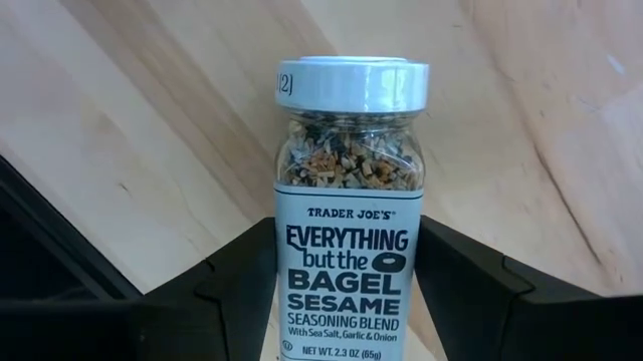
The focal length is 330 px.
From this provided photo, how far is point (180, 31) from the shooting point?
112mm

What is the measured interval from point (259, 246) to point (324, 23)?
75 millimetres

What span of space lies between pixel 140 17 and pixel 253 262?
0.09 metres

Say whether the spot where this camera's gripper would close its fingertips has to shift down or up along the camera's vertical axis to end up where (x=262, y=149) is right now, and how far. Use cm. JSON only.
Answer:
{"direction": "up", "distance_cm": 2.9}

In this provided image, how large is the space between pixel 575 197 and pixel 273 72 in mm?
120

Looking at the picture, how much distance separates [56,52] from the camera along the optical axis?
0.12 m

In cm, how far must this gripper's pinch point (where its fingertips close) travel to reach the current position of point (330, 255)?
1.9

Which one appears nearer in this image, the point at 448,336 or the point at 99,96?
the point at 448,336

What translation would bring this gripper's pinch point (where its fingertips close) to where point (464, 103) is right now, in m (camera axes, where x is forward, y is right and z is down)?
(0.004, 0.040, -0.044)

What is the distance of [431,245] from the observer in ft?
0.29

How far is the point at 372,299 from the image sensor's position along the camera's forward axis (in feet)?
0.31

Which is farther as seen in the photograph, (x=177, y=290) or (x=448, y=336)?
(x=448, y=336)

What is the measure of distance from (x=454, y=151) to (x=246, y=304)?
8.9cm

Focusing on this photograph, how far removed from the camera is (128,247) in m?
0.14

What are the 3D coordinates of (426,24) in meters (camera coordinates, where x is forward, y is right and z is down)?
(0.106, 0.035, -0.050)

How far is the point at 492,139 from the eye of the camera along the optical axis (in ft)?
0.38

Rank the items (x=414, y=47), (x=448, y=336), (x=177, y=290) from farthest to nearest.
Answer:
(x=414, y=47) → (x=448, y=336) → (x=177, y=290)

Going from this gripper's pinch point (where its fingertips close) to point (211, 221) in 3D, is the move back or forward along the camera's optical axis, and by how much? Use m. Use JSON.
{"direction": "forward", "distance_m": 0.026}

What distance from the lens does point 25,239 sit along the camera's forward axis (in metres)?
0.14

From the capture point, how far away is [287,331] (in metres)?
0.10

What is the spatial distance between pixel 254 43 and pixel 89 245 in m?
0.11

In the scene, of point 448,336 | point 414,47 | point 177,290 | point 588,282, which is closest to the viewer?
point 177,290

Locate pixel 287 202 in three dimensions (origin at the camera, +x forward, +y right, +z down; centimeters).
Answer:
(8.9, -0.9, 0.7)

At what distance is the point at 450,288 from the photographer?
0.261 feet

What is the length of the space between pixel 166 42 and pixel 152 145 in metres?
0.04

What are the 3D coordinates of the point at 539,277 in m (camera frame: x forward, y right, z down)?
(0.065, 0.044, 0.020)
